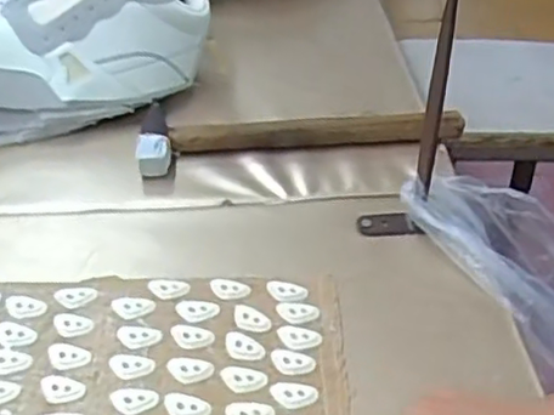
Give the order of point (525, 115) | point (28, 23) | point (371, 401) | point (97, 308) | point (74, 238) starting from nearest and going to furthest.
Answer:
1. point (371, 401)
2. point (97, 308)
3. point (74, 238)
4. point (28, 23)
5. point (525, 115)

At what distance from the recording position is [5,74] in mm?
607

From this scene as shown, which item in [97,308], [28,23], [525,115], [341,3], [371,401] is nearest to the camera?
[371,401]

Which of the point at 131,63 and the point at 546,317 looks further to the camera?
the point at 131,63

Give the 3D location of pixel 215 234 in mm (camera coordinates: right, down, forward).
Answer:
(-42, 19, 540)

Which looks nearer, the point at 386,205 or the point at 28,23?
the point at 386,205

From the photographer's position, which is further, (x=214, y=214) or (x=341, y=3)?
(x=341, y=3)

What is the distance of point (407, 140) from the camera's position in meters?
0.625

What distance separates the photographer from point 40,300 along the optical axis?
0.484 meters

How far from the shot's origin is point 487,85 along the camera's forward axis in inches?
46.05

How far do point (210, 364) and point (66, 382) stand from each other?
8.0cm

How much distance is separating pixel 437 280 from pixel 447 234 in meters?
0.031

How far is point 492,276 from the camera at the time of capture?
1.669 feet

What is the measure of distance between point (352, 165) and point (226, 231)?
11.8 cm

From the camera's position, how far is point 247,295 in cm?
49.4

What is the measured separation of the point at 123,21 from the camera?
62.7 centimetres

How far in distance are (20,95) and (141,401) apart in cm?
29.2

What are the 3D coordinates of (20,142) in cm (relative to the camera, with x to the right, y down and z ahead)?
(-20.0, -5.1, 62.0)

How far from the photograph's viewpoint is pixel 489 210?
0.575 meters

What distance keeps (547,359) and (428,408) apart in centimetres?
20.0

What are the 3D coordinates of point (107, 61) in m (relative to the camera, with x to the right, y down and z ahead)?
(-0.133, -0.115, 0.625)

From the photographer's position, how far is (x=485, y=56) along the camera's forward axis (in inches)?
47.31

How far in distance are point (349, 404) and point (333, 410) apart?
1.0 centimetres
